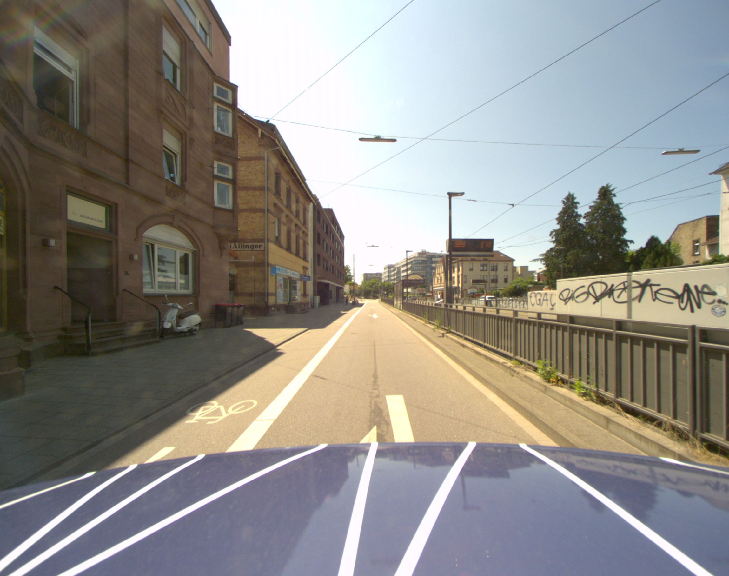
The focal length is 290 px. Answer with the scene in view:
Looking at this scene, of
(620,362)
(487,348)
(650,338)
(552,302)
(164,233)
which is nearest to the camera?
(650,338)

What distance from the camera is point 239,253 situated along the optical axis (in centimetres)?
2069

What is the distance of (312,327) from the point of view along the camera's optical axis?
1545 cm

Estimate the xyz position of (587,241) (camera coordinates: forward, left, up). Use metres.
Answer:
(39.40, -31.20, 6.52)

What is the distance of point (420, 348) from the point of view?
8.52 metres

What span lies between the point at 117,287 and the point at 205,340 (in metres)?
2.95

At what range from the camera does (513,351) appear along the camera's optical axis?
4884mm

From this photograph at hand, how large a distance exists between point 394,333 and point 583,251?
3845 cm

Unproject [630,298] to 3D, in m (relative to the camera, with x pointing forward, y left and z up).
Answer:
(2.71, -2.59, -0.10)

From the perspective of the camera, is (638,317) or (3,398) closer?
(638,317)

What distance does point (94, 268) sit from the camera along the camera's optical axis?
328 inches

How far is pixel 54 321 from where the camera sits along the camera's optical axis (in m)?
6.74

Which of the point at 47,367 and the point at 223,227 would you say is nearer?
the point at 47,367

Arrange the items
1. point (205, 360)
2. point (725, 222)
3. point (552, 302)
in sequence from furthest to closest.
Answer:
point (725, 222), point (205, 360), point (552, 302)

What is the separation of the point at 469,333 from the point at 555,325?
3.54 meters

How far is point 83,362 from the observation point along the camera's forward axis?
6602 millimetres

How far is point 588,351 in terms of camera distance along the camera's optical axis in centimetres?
316

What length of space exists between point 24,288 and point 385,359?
780 cm

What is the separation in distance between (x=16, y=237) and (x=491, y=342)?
32.1 ft

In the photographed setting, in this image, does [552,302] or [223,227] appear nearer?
[552,302]

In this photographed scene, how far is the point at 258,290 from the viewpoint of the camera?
20.6m

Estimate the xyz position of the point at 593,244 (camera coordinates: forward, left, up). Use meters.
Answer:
(39.31, -31.95, 5.96)

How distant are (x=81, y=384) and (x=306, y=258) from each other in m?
27.6
